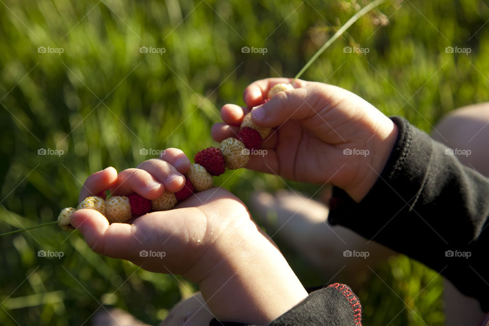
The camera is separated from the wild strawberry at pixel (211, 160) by 28 centimetres.
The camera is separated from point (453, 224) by 30 centimetres.
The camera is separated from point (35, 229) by 36 centimetres.
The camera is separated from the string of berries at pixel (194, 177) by 28 centimetres.
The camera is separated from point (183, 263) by 26 centimetres.
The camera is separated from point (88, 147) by 38 centimetres.
